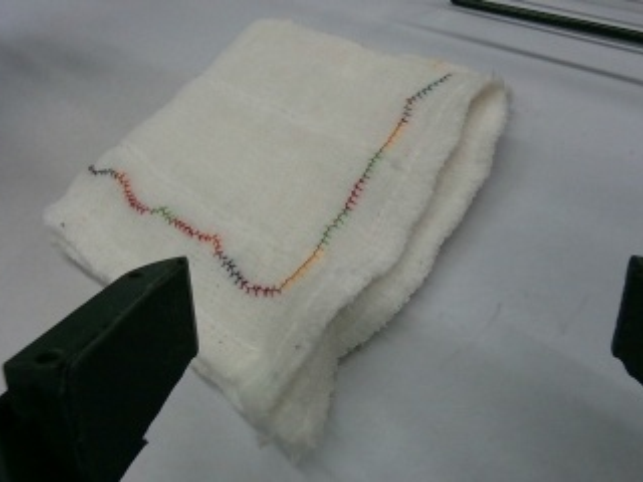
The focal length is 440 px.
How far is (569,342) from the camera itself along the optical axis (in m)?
0.116

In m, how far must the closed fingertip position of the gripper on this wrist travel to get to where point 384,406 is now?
0.041

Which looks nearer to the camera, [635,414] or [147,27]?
[635,414]

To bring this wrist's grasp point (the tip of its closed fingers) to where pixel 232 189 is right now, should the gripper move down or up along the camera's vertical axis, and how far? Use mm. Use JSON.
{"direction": "up", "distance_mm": 25}

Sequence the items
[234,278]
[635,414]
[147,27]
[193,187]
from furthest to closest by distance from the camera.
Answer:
[147,27] > [193,187] > [234,278] > [635,414]

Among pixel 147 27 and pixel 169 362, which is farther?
pixel 147 27

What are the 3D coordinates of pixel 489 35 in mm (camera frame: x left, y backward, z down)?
(-80, -202, -99)

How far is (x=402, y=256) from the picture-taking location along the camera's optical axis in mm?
139

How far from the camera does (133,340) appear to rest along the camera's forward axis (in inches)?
2.83

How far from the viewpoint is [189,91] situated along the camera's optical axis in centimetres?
20.0

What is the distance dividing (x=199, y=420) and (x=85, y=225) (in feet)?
0.277

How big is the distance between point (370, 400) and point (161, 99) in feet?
0.616

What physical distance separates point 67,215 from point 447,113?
144 millimetres

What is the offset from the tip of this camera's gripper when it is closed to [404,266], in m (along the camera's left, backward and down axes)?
(-0.007, -0.027, 0.002)

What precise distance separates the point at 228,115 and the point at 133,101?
0.085 metres

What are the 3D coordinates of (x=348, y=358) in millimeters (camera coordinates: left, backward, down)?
(-8, -131, 35)

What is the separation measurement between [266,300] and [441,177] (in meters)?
0.071

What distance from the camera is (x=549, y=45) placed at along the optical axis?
7.39 inches

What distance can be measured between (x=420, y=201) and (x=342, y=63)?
7.9cm

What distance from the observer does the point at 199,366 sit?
134mm

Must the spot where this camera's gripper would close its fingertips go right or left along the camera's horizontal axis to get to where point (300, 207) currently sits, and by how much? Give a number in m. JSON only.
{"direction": "left", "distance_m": 0.026}

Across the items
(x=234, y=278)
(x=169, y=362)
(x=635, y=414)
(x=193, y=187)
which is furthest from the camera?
(x=193, y=187)

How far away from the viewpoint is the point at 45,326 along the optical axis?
166mm

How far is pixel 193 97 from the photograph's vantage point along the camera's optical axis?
196 mm

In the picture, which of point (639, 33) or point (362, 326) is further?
point (639, 33)

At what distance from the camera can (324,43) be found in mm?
191

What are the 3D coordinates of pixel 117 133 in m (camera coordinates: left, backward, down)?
(0.100, -0.225, -0.053)
